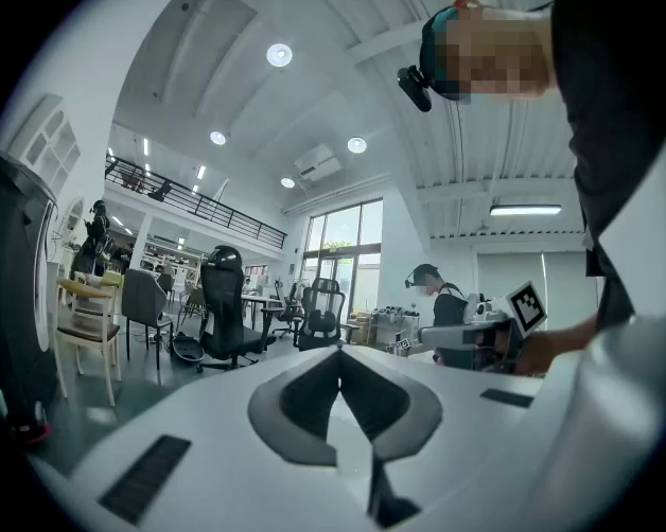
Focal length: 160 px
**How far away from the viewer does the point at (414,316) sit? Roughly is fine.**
3.2 metres

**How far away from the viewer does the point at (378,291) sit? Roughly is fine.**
4.0 metres

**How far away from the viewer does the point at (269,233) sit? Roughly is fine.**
6.3 metres

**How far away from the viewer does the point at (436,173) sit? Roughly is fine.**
1.9 metres

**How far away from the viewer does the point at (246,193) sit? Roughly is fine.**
5.6 metres

